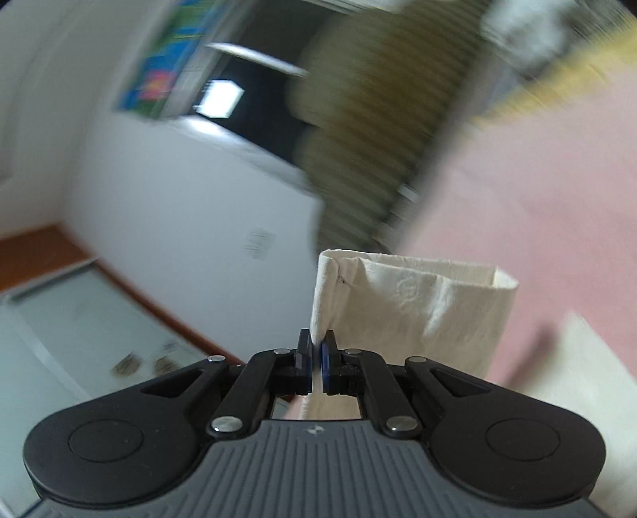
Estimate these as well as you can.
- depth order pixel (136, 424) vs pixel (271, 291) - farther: pixel (271, 291)
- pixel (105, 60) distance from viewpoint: 1.4 m
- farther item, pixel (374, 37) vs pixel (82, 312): pixel (82, 312)
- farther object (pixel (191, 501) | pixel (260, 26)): pixel (260, 26)
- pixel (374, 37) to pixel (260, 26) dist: 0.7 m
